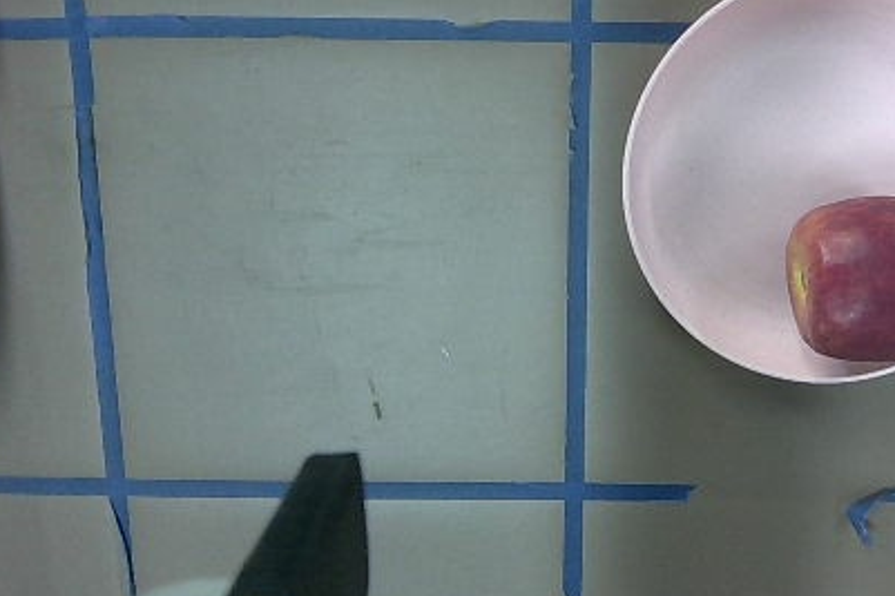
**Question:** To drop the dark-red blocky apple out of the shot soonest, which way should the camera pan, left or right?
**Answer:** left

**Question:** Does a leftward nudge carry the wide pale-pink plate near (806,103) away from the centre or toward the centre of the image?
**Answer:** toward the centre

